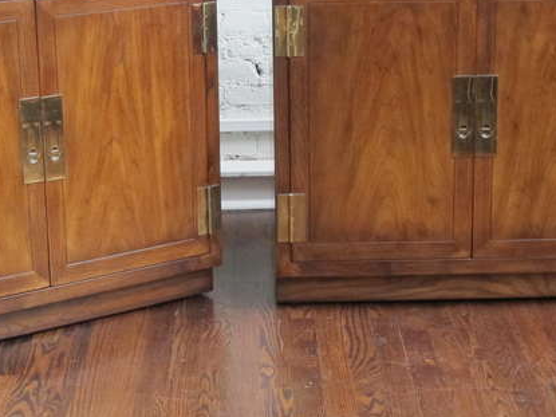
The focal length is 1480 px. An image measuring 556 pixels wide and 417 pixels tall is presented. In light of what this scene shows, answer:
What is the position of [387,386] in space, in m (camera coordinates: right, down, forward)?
(0.24, 0.39, 3.22)

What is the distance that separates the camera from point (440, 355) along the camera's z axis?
11.1ft

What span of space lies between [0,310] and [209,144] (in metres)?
0.66

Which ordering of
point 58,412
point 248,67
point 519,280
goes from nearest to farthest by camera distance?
point 58,412 → point 519,280 → point 248,67

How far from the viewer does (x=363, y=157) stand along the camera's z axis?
3.58 meters

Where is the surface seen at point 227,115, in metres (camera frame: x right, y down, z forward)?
(-0.16, -0.29, 4.60)

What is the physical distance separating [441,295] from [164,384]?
0.83m

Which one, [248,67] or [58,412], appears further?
[248,67]

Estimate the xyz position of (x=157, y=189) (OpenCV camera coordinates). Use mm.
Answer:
(-295, -46, 3605)

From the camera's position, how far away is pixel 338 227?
11.9 ft

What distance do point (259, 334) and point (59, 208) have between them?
56 cm

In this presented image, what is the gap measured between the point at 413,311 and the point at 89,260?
81 centimetres

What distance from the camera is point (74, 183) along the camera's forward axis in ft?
11.4

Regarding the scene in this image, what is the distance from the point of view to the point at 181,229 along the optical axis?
12.1ft

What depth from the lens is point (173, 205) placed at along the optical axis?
364cm

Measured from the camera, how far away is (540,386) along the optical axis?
3.22 m

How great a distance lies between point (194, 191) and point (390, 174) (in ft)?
1.60

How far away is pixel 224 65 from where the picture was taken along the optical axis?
15.0 ft

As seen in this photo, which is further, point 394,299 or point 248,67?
point 248,67

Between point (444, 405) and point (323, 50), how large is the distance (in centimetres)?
91

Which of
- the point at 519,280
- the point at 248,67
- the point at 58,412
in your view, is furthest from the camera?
the point at 248,67

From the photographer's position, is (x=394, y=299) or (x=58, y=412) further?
(x=394, y=299)

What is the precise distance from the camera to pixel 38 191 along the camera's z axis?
11.3ft
